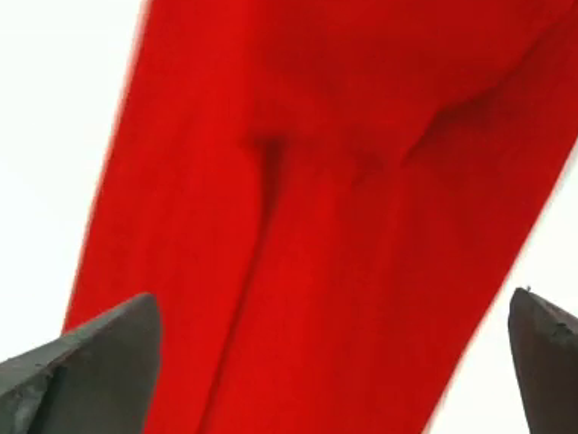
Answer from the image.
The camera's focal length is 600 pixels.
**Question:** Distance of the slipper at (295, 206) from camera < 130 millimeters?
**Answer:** No slipper visible.

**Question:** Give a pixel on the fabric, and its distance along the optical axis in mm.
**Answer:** (382, 84), 271 millimeters

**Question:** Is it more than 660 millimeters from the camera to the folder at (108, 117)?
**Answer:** No folder visible.

